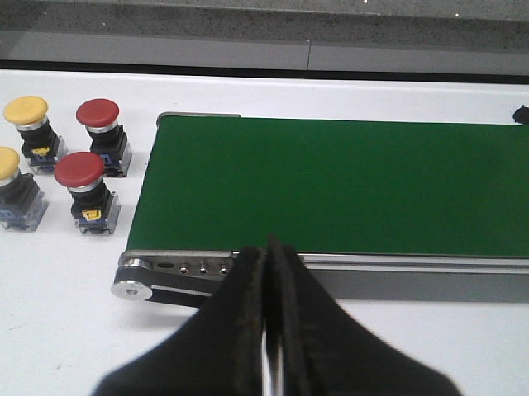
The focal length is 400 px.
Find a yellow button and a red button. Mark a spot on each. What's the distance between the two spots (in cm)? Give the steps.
Yellow button: pixel (26, 110), depth ≈ 37.6 cm
Red button: pixel (96, 113), depth ≈ 37.6 cm
Gap in the image plane ≈ 6.3 cm
Depth gap = 37.6 − 37.6 = 0.0 cm
Total distance = √(gap in the image plane² + depth gap²) = √(6.3² + 0.0²) = 6.3 cm
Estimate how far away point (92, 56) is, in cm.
53.6
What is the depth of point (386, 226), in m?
0.311
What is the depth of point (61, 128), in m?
0.469
